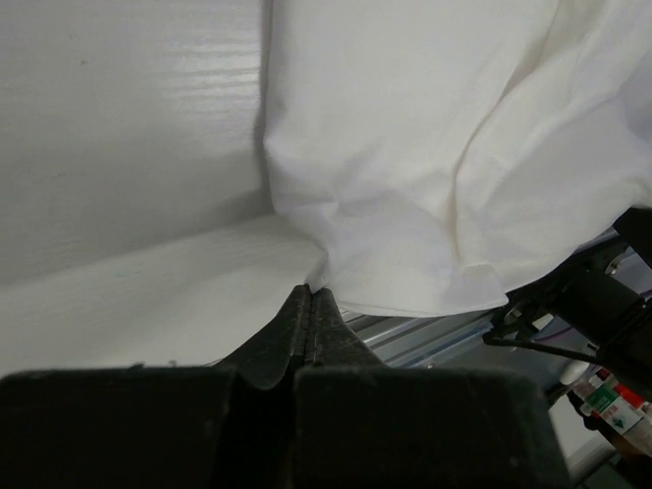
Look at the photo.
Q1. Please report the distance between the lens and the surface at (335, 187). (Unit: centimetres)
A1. Roughly 18.3 cm.

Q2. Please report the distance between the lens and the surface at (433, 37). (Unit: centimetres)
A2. Roughly 16.1 cm.

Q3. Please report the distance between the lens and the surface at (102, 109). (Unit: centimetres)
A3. Roughly 11.9 cm.

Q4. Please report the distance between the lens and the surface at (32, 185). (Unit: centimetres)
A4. Roughly 12.2 cm.

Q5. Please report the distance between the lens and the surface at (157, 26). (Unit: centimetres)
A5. Roughly 11.4 cm.

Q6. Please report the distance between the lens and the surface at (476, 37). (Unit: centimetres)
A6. Roughly 17.3 cm.

